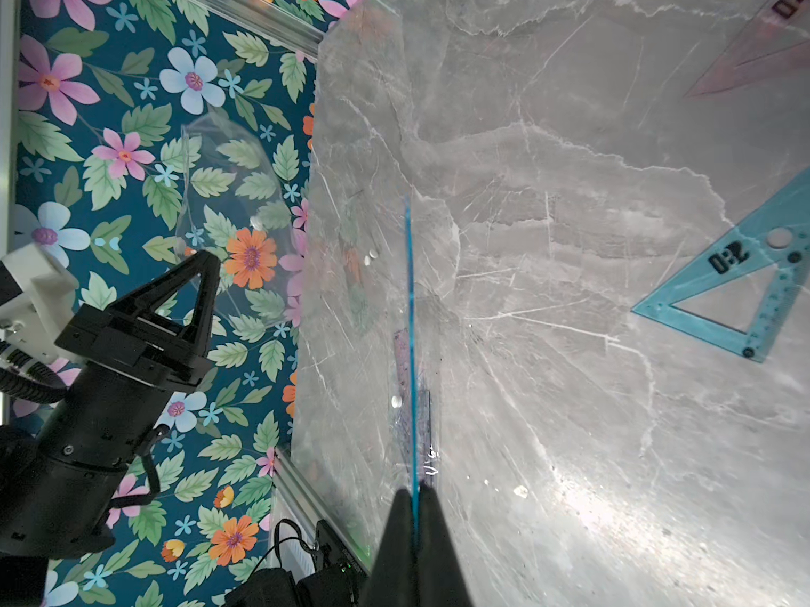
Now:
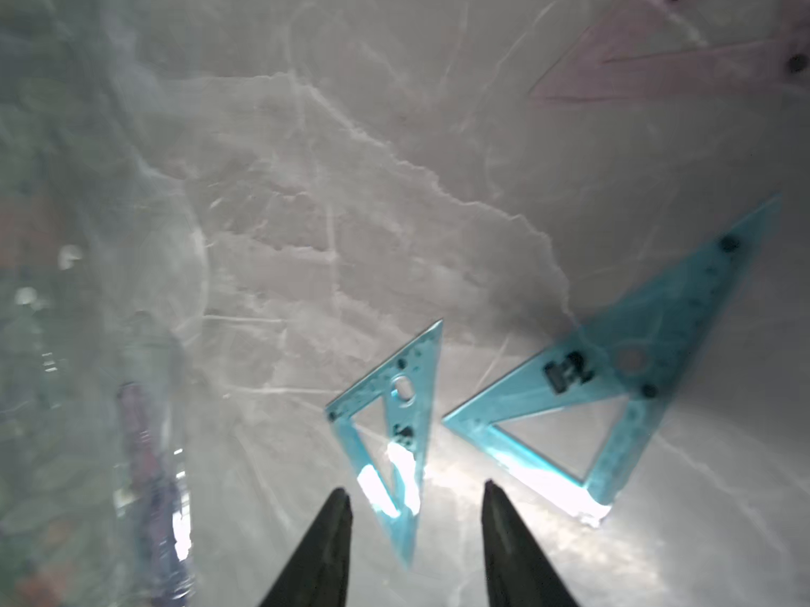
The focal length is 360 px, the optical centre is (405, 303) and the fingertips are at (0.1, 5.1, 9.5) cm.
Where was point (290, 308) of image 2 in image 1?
[518, 260]
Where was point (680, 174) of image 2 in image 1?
[804, 116]
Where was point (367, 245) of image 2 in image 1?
[573, 209]
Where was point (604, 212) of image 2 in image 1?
[748, 151]
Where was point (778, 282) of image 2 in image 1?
out of view
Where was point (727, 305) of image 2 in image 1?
out of view
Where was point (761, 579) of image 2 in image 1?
out of view
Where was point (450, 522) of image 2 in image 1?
[641, 382]
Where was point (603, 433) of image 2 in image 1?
[761, 295]
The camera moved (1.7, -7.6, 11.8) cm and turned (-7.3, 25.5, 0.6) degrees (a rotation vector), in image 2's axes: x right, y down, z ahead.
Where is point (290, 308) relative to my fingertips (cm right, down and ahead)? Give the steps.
Match in image 1: (518, 260)
Lens distortion: small
With the camera's turn undone = (518, 260) rotated by (7.3, -25.5, -0.6) degrees = (354, 214)
Disparity in y = 214 - 308 = -94 px
Pixels from centre = 214 - 303 = -89 px
Depth = (focal length · move down - pixels from centre · move ahead) / disparity = (360 · (-7.6) - (-89) · 11.8) / (-94) = (-2736 - (-1050.2)) / (-94) = -1685.8 / (-94) = 17.9 cm
Right of the camera = (x - centre x) · depth / focal length = (290 - 405) · 17.9 / 360 = -5.7 cm
Down from the camera = (y - centre y) · depth / focal length = (308 - 303) · 17.9 / 360 = 0.2 cm
From the fingertips = (right, down, depth) - fingertips = (-5.7, 0.2, 17.9) - (0.1, 5.1, 9.5) = (-5.8, -4.9, 8.4) cm
Would the fingertips close on that exact spot? no
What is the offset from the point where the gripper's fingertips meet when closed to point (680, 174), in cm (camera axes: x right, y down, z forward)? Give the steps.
Match in image 1: (804, 116)
Lens distortion: small
With the camera's turn undone = (804, 116) rotated by (7.3, -25.5, -0.6) degrees = (565, 116)
Disparity in x = 565 - 680 = -115 px
Pixels from centre = 565 - 405 = 160 px
Depth = (focal length · move right - pixels from centre · move ahead) / disparity = (360 · 1.7 - 160 · 11.8) / (-115) = (612 - 1888) / (-115) = -1276 / (-115) = 11.1 cm
Right of the camera ≈ 8.5 cm
Down from the camera ≈ -3.7 cm
From the fingertips = (right, down, depth) - fingertips = (8.5, -3.7, 11.1) - (0.1, 5.1, 9.5) = (8.4, -8.8, 1.6) cm
Would the fingertips close on that exact spot? no
